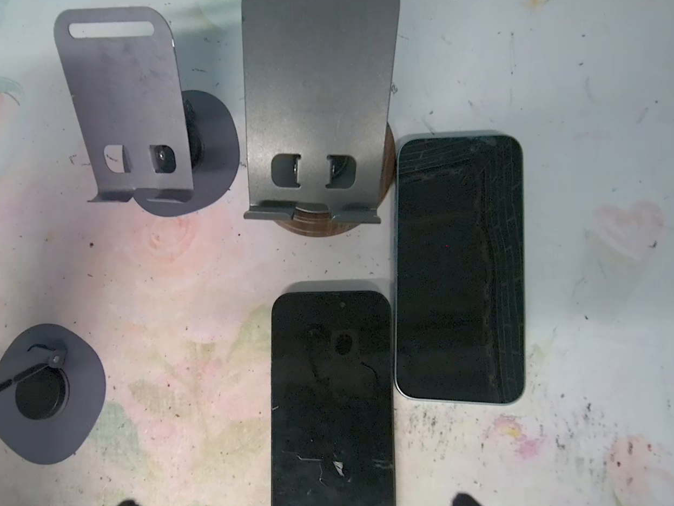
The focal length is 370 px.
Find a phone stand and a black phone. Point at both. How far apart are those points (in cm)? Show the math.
Phone stand: pixel (319, 15), depth ≈ 15.8 cm
Black phone: pixel (460, 176), depth ≈ 21.9 cm
Offset across the image ≈ 10.0 cm
Depth offset = 21.9 - 15.8 = 6.1 cm
Distance = √(offset across the image² + depth offset²) = √(10.0² + 6.1²) = 11.7 cm
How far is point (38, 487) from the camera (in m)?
0.243
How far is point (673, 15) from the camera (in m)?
0.222
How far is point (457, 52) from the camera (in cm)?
23.7
